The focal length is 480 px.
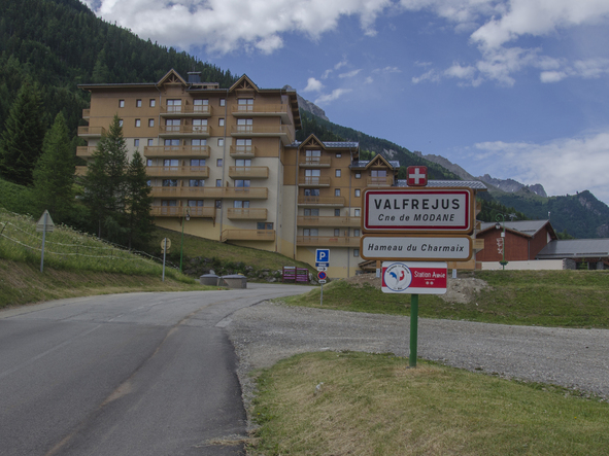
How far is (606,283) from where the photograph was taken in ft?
75.3

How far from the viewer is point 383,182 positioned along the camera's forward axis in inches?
2418

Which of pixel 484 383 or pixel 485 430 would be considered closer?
pixel 485 430

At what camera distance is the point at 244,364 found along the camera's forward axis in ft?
35.5

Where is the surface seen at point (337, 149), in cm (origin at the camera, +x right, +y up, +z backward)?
(455, 1080, -6631)

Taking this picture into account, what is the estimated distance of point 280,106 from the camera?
64.8 meters

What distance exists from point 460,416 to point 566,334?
15.5 m

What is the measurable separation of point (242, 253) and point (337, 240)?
1315cm

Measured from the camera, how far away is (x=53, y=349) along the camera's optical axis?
10307 millimetres

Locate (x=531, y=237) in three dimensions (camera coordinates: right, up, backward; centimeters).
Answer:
(2537, -104, -5363)

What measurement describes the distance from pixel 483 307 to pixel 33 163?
60331 millimetres

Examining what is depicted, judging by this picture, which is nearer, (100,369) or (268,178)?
(100,369)

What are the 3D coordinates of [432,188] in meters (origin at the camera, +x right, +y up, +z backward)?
(2.01, 0.61, -7.54)

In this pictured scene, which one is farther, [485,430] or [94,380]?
[94,380]

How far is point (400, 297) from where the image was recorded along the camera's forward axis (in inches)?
1051

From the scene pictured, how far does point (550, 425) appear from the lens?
173 inches

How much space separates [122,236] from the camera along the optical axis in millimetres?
54258

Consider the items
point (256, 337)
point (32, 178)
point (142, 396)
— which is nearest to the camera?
point (142, 396)

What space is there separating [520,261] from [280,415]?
51917mm

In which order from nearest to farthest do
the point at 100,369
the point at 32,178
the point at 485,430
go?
the point at 485,430
the point at 100,369
the point at 32,178

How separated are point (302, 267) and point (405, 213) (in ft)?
171

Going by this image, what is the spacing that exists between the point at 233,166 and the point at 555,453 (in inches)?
2496

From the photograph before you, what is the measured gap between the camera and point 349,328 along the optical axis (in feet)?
57.1
